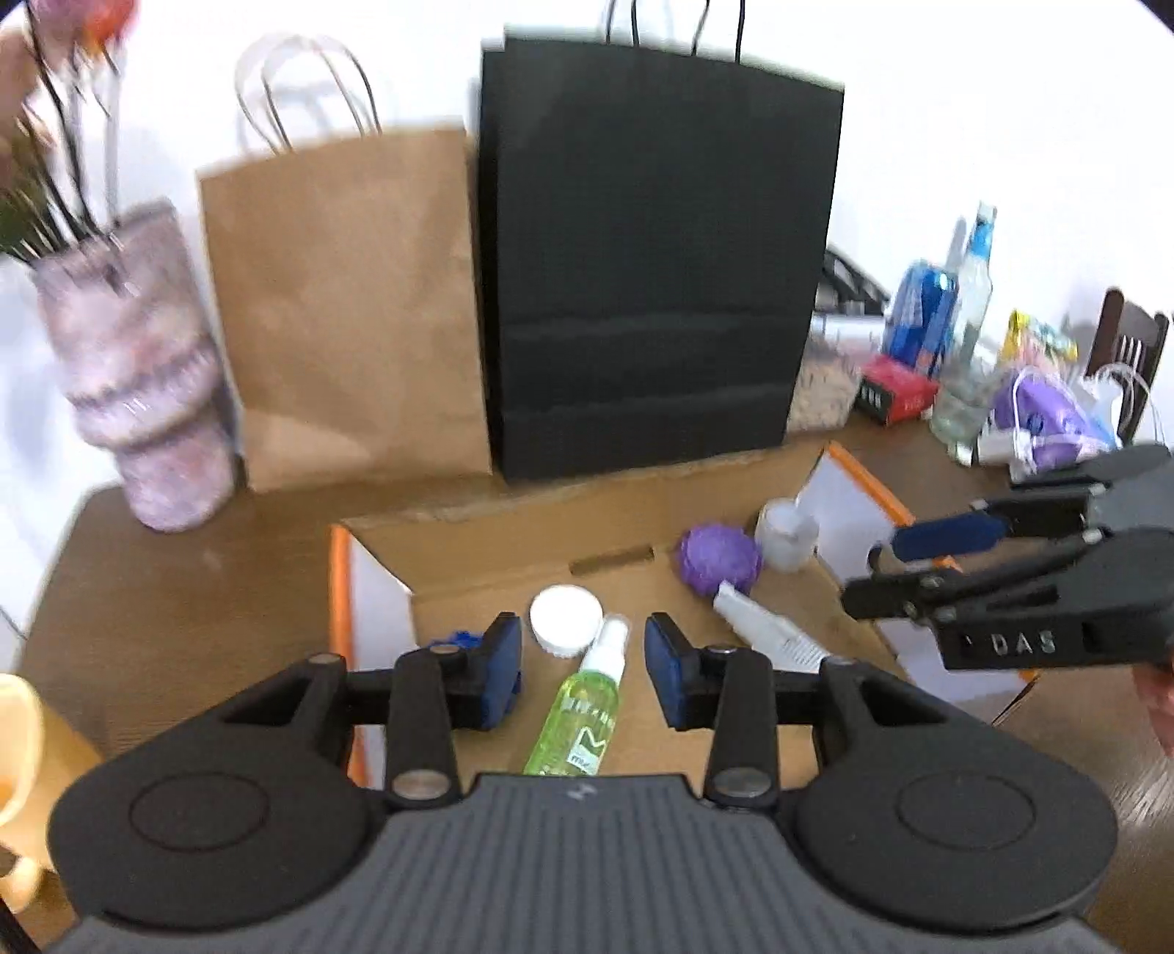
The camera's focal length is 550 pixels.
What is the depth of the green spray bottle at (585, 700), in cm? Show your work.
True span ≈ 3.0 cm
Opposite edges: (559, 689), (617, 714)
Span in the image = √((617 - 559)² + (714 - 689)²) = 63 px
Depth = focal length × true span / span in the image = 550 × 3.0 / 63 = 26.2 cm
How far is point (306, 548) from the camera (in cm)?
35.4
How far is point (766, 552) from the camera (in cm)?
36.4
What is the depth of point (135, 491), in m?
0.328
